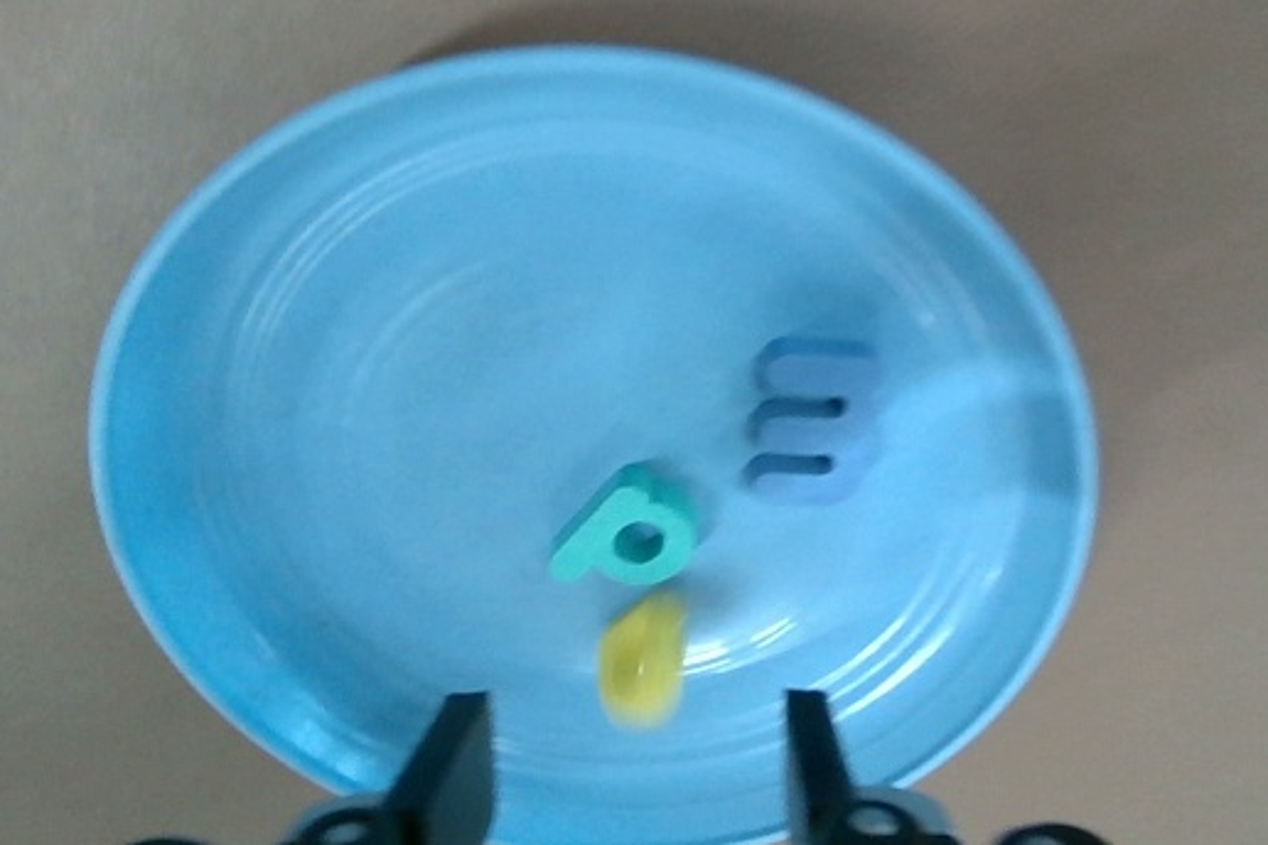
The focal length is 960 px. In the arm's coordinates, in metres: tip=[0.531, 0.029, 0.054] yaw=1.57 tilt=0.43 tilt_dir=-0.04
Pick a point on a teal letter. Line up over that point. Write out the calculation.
Teal letter: pixel (627, 529)
Where the gripper would land: (652, 550)
Gap right in the picture: about -0.005 m
Gap up in the picture: about 0.003 m
Picture right, in the arm's axes = (cos(yaw), sin(yaw)) = (cos(1.57), sin(1.57)) = (0.001, 1.000)
Picture up, in the arm's axes = (-sin(yaw), cos(yaw)) = (-1.000, 0.001)
Move = gap right * picture right + gap up * picture up = -0.005 * (0.001, 1.000) + 0.003 * (-1.000, 0.001) = (-0.003, -0.005) m
Goal = tip + move = (0.531, 0.029) + (-0.003, -0.005) = (0.528, 0.024) m
Length of the move = sqrt((-0.003)^2 + (-0.005)^2) = 0.006 m
Already lined up (within 0.02 m)? 0.006 < 0.02, so yes
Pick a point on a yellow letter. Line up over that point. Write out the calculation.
Yellow letter: pixel (642, 659)
Where the gripper would land: (652, 550)
Gap right in the picture: about -0.003 m
Gap up in the picture: about -0.029 m
Picture right, in the arm's axes = (cos(yaw), sin(yaw)) = (cos(1.57), sin(1.57)) = (0.001, 1.000)
Picture up, in the arm's axes = (-sin(yaw), cos(yaw)) = (-1.000, 0.001)
Move = gap right * picture right + gap up * picture up = -0.003 * (0.001, 1.000) + (-0.029) * (-1.000, 0.001) = (0.029, -0.003) m
Goal = tip + move = (0.531, 0.029) + (0.029, -0.003) = (0.560, 0.026) m
Length of the move = sqrt(0.029^2 + (-0.003)^2) = 0.029 m
Already lined up (within 0.02 m)? 0.029 >= 0.02, so no
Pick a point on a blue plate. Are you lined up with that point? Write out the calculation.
Blue plate: pixel (347, 318)
Where the gripper would land: (652, 550)
Gap right in the picture: about -0.058 m
Gap up in the picture: about 0.055 m
Picture right, in the arm's axes = (cos(yaw), sin(yaw)) = (cos(1.57), sin(1.57)) = (0.001, 1.000)
Picture up, in the arm's axes = (-sin(yaw), cos(yaw)) = (-1.000, 0.001)
Move = gap right * picture right + gap up * picture up = -0.058 * (0.001, 1.000) + 0.055 * (-1.000, 0.001) = (-0.055, -0.058) m
Goal = tip + move = (0.531, 0.029) + (-0.055, -0.058) = (0.476, -0.029) m
Length of the move = sqrt((-0.055)^2 + (-0.058)^2) = 0.080 m
Lined up (within 0.02 m)? 0.080 >= 0.02, so no
